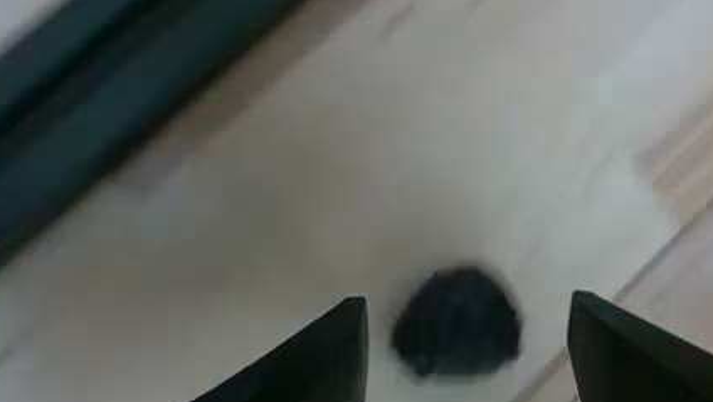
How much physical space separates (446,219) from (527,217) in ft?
0.060

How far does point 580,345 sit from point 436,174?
0.043 metres

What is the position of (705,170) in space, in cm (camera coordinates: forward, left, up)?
(12.0, -8.3, 0.7)

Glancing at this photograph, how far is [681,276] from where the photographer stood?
0.123 meters

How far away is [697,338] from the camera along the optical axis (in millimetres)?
125

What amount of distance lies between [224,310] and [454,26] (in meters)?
0.072

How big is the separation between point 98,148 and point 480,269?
0.075 m

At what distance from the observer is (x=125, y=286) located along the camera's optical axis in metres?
0.105

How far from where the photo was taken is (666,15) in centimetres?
11.5

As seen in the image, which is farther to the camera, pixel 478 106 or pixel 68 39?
pixel 478 106

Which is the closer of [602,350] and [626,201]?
[602,350]

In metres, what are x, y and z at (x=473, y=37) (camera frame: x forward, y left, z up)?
(0.109, -0.024, 0.033)

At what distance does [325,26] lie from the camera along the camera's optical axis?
0.105 metres

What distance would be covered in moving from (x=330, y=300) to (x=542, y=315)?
4.8 cm

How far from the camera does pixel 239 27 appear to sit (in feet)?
0.299

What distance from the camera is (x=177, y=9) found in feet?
0.292

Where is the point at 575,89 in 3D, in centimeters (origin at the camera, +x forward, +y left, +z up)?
(11.4, -4.7, 2.4)

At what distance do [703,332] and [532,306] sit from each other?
0.048m

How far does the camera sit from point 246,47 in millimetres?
98

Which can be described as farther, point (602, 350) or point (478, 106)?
point (478, 106)

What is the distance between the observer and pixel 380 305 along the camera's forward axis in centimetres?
11.2
